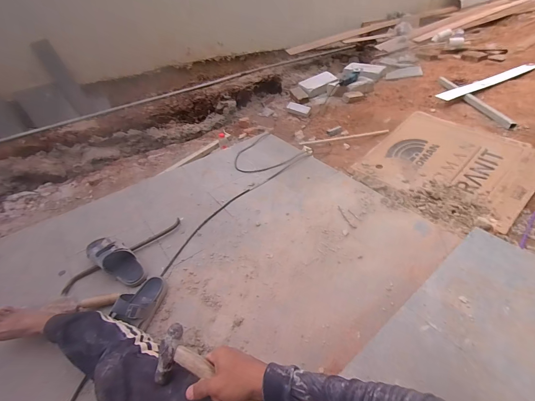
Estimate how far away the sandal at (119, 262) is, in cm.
92.8
